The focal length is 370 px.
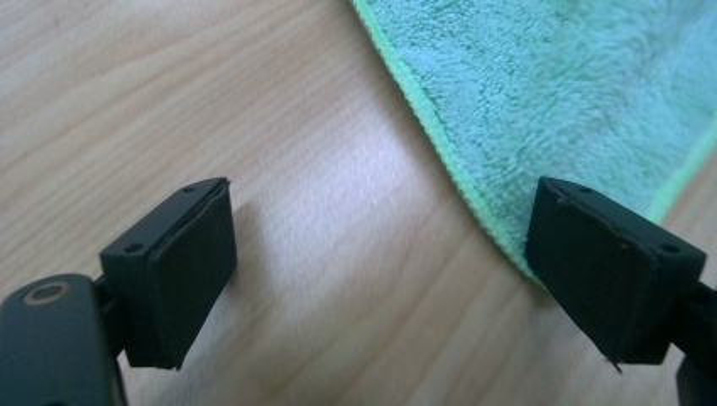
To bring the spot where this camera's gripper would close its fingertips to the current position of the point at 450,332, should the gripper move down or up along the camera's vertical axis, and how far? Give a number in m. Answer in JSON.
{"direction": "down", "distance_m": 0.039}

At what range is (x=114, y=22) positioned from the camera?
0.123m

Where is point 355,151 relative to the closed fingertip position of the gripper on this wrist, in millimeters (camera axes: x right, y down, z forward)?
(-6, -11, 3)

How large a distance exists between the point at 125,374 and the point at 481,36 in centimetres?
13.4

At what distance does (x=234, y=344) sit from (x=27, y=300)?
4.7cm

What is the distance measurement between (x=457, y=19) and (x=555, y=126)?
0.043 metres

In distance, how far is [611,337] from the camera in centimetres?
6.9

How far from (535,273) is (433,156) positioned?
4.2 cm

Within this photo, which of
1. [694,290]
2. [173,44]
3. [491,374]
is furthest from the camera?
[173,44]

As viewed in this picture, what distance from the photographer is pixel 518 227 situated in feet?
0.311

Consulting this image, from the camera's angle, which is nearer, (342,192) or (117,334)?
(117,334)

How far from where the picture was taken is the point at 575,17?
0.110m

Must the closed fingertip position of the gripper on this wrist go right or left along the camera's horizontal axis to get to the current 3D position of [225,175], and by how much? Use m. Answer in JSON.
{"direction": "left", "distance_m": 0.044}

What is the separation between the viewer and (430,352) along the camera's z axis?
9.6 cm

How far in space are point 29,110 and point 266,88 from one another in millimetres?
74

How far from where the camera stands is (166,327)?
0.066 metres

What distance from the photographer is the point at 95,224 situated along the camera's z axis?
0.344 ft

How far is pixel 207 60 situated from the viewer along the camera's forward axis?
12.0 cm

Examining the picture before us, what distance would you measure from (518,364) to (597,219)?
46 mm

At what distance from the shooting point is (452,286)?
0.330 ft

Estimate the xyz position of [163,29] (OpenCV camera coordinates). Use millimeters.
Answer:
(-66, -59, 123)

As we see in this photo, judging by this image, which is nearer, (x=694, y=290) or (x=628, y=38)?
(x=694, y=290)

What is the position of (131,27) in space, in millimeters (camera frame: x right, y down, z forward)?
(-77, -59, 123)

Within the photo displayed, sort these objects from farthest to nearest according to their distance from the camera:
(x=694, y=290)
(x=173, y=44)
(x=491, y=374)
(x=173, y=44), (x=491, y=374), (x=694, y=290)

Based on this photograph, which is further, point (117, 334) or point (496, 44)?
point (496, 44)

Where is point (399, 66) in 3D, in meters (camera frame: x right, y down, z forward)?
(0.012, -0.039, 0.105)

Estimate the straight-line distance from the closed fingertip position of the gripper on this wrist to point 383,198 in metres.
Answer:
0.004
